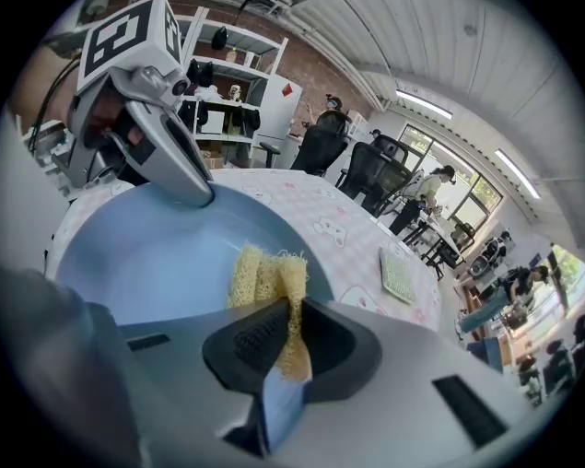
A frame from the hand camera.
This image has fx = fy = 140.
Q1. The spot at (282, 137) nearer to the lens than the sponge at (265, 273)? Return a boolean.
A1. False

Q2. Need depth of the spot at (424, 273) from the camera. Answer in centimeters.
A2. 29.8 cm

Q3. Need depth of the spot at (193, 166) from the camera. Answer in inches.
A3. 3.8 in

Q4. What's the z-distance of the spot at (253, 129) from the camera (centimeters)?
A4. 141.4 cm

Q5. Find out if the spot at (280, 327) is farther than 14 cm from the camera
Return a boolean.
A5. False

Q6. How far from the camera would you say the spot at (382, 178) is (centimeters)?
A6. 92.2 cm

